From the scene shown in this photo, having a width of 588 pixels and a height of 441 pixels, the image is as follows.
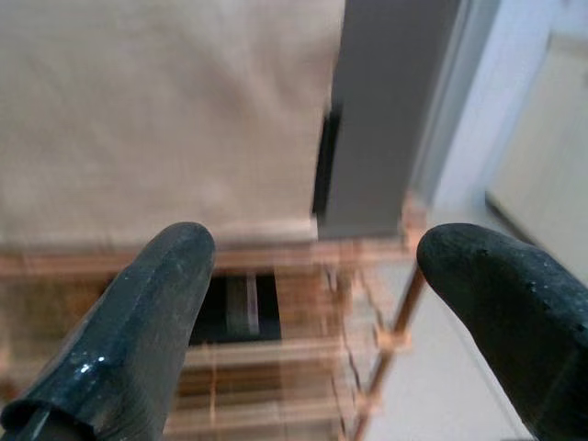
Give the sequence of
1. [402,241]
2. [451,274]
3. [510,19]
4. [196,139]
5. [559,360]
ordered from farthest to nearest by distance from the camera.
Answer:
[510,19] > [402,241] > [196,139] > [451,274] > [559,360]

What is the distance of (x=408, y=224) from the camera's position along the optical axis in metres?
0.43

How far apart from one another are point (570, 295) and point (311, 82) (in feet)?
0.88

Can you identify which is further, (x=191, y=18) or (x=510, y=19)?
(x=510, y=19)

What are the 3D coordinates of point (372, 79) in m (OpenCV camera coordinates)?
(0.065, -0.114, 0.305)

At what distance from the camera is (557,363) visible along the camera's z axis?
0.201ft

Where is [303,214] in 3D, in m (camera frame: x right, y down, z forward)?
(0.010, -0.003, 0.372)

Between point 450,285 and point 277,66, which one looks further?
point 277,66

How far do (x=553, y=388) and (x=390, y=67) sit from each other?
285 mm

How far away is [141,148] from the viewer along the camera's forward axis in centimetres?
31.4

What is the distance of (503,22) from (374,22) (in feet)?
3.61

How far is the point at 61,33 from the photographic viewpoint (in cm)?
26.1

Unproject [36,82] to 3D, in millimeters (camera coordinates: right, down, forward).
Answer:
(-193, -102, 278)

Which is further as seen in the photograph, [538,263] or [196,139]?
[196,139]

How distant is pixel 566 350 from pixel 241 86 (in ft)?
0.91

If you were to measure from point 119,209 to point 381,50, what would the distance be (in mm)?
269

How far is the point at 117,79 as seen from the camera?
11.06 inches

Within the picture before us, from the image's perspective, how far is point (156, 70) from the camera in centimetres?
27.9

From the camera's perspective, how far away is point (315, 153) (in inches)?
13.20

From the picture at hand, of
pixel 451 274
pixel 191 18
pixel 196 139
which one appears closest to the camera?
pixel 451 274

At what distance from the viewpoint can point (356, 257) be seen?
0.41 meters

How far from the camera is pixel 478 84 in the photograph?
1.22 metres

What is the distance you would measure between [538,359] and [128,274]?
0.249 feet
